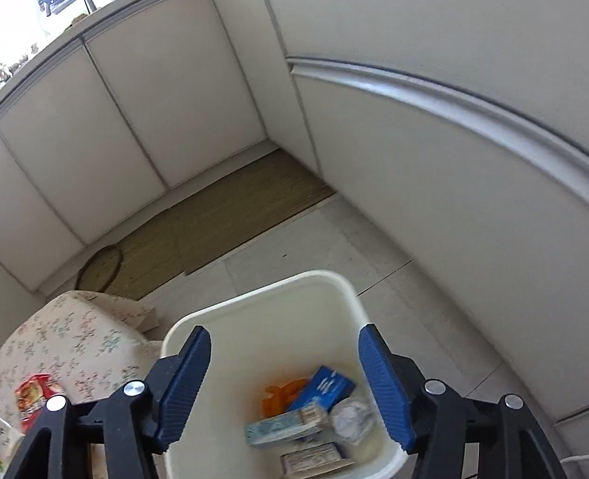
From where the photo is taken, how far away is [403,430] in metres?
0.060

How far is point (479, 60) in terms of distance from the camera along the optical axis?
0.574ft

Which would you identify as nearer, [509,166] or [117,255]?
[509,166]

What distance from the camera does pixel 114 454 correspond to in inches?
1.63

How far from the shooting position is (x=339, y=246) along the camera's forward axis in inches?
26.51

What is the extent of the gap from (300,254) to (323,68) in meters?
0.424

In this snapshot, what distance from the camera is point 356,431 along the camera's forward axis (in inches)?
14.11

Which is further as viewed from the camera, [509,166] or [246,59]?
[246,59]

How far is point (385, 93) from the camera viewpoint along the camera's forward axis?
31.9 centimetres

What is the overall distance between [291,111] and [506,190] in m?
0.543

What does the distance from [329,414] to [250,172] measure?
82.9cm

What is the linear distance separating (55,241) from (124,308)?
598 millimetres

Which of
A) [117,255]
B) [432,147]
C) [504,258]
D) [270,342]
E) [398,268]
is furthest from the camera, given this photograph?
[117,255]

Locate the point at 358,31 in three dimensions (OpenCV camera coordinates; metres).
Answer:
(0.083, -0.266, 0.289)

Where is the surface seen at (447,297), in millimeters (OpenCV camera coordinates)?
(302, 109, 501)

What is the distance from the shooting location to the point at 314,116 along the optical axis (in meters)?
0.558

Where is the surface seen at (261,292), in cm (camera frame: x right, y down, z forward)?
(-3.6, 5.6, 30.2)

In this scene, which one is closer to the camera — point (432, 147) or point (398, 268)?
point (432, 147)

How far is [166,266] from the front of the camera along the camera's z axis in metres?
0.794

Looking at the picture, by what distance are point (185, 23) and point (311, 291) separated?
0.852 meters

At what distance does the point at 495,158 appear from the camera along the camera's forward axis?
21.9 centimetres

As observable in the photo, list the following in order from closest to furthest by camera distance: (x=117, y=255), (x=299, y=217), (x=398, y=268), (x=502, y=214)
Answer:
(x=502, y=214), (x=398, y=268), (x=299, y=217), (x=117, y=255)

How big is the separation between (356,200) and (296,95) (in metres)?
0.262
